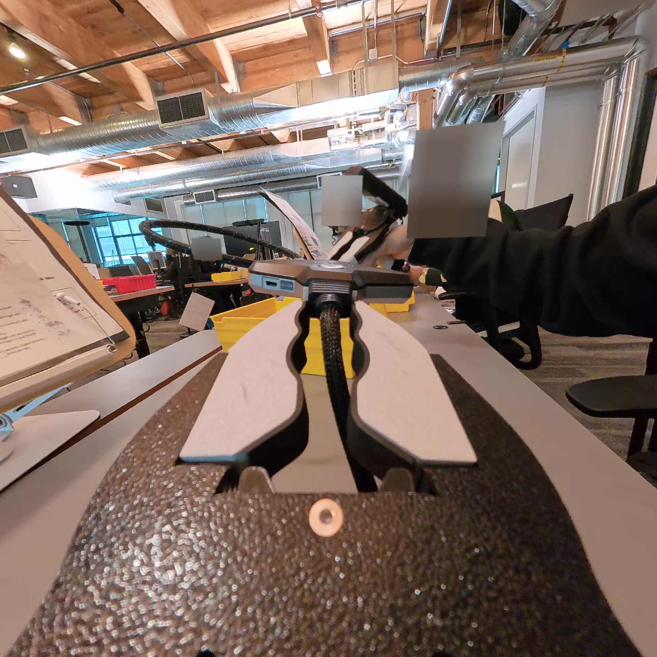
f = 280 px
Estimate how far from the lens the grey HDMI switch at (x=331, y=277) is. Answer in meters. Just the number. 0.146
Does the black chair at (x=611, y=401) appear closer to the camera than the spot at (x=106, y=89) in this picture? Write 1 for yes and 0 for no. 1
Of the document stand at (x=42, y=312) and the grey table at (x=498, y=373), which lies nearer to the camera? document stand
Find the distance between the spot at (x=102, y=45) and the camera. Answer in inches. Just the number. 123.9
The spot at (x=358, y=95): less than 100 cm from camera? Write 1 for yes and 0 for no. 0
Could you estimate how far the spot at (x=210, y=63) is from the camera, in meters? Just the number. 3.095
